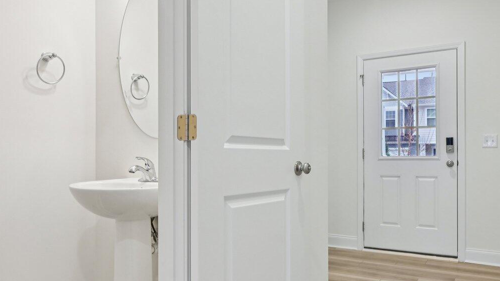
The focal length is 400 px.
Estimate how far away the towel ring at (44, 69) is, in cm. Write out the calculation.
Edge pixels: (50, 52), (50, 85)
True size: about 17.3 cm
Size in the image = 85 - 52 = 33 px
Depth = focal length * true size / size in the image = 400 * 17.3 / 33 = 209.7 cm
